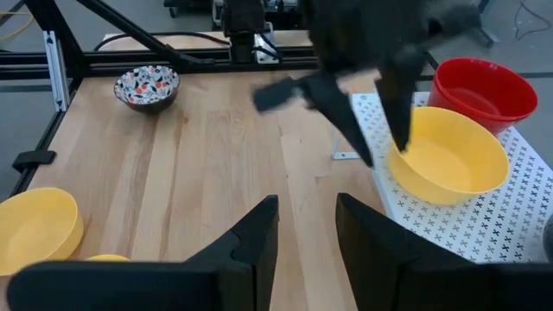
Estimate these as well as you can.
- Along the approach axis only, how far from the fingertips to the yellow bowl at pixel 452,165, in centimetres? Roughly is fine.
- Approx. 21 cm
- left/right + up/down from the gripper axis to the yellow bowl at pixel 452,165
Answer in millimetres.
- Right 196 mm, down 69 mm
